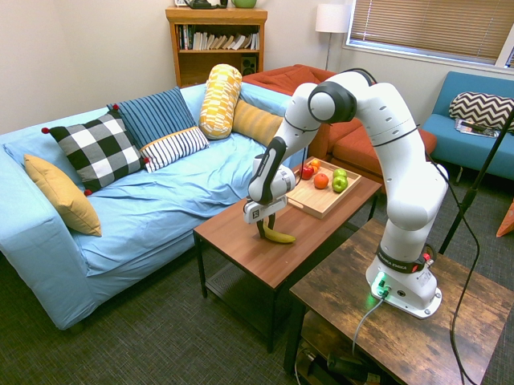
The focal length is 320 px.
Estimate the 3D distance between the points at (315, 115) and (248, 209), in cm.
44.9
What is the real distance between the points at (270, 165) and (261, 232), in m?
0.379
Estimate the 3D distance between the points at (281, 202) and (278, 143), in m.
0.378
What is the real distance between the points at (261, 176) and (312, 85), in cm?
32.1
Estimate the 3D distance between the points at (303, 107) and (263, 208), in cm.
46.8
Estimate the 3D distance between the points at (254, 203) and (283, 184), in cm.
17.8
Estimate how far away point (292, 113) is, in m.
0.929
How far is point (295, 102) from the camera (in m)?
0.917
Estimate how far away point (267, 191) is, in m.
1.036
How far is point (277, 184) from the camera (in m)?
1.062
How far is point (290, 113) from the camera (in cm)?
94.1
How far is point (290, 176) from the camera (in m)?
1.106
